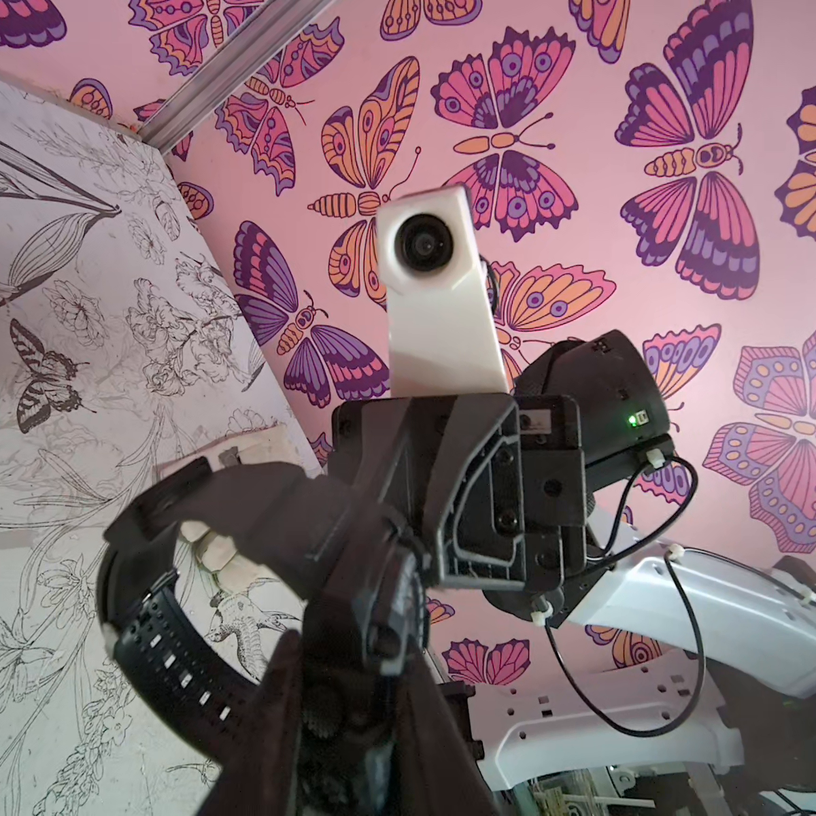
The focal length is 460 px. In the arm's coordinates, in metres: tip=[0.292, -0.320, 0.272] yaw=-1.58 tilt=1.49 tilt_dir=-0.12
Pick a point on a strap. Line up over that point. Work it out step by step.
Strap: pixel (172, 636)
Going straight down, the gripper lands at: (161, 731)
Error right in the picture ~ -0.007 m, ignoring height (the point only appears right of the landing spot because of the viewpoint)
Error up in the picture ~ 0.019 m
Picture right, in the arm's axes = (cos(yaw), sin(yaw)) = (cos(-1.58), sin(-1.58)) = (-0.009, -1.000)
Picture up, in the arm's axes = (-sin(yaw), cos(yaw)) = (1.000, -0.009)
Move = error right * picture right + error up * picture up = -0.007 * (-0.009, -1.000) + 0.019 * (1.000, -0.009) = (0.019, 0.007) m
Target = tip + move = (0.292, -0.320) + (0.019, 0.007) = (0.311, -0.313) m
Distance to move = sqrt(0.019**2 + 0.007**2) = 0.02025 m
Lined up to begin with (within 0.02 m)? 0.02025 >= 0.02, so no
